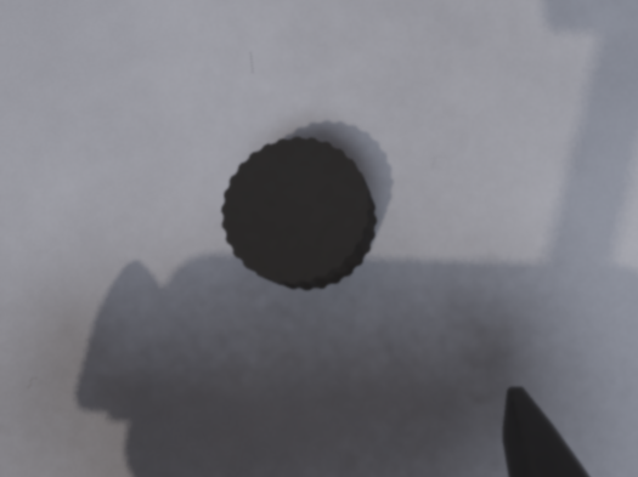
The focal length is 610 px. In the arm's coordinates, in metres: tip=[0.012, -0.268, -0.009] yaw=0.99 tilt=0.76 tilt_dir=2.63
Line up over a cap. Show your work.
Cap: at (299, 214)
Where the gripper would land if lowered straight down: (284, 395)
Offset right in the image ≈ 0.007 m
Offset up in the image ≈ 0.043 m
Image right, in the arm's axes = (cos(yaw), sin(yaw)) = (cos(0.99), sin(0.99)) = (0.549, 0.836)
Image up, in the arm's axes = (-sin(yaw), cos(yaw)) = (-0.836, 0.549)
Move = offset right × image right + offset up × image up = 0.007 × (0.549, 0.836) + 0.043 × (-0.836, 0.549) = (-0.032, 0.029) m
New position = tip + move = (0.012, -0.268) + (-0.032, 0.029) = (-0.020, -0.239) m
Distance to move = √((-0.032)² + 0.029²) = 0.043 m
Lined up to begin with (within 0.02 m)? 0.043 ≥ 0.02, so no
